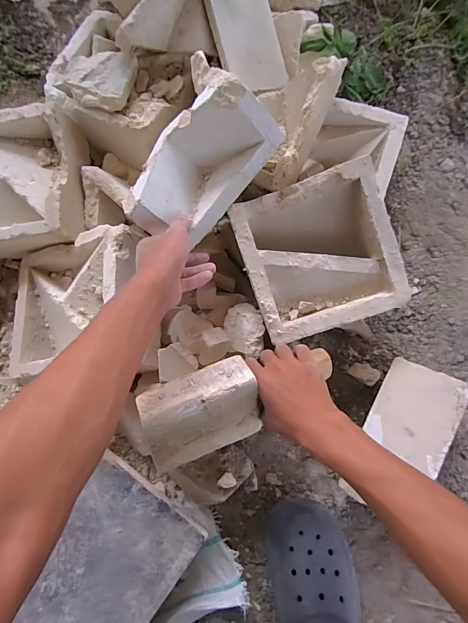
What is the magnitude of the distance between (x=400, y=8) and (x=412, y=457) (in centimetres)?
80.1

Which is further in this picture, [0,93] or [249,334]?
[0,93]

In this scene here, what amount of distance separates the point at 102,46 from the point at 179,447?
64.9 centimetres

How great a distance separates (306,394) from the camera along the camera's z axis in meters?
0.398

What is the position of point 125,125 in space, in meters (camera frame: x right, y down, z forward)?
(-0.166, -0.283, 0.541)

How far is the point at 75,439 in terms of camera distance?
9.60 inches

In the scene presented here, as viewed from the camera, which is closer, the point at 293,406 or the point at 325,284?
the point at 293,406

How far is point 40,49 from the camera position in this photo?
0.691 metres

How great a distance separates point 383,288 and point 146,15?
511 mm

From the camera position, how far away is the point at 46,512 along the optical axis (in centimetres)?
21.7

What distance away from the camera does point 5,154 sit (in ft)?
1.768

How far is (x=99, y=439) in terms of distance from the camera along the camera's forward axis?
0.265 meters

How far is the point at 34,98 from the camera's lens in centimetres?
66.5

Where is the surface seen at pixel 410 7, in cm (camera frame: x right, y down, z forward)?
(33.6, -57.9, 69.6)

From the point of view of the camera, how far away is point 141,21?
20.05 inches

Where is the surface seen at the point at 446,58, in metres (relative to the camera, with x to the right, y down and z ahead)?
(0.391, -0.466, 0.676)

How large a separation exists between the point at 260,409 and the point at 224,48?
52.8 centimetres

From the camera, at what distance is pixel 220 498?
1.506 feet

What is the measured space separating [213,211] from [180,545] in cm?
43.5

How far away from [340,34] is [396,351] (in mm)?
551

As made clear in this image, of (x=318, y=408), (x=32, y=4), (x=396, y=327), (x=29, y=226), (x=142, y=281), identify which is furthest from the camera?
(x=32, y=4)

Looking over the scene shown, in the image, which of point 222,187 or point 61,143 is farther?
point 61,143

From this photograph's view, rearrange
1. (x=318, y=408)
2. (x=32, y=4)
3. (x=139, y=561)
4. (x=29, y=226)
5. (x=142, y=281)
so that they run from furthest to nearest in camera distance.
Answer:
(x=32, y=4), (x=29, y=226), (x=139, y=561), (x=318, y=408), (x=142, y=281)
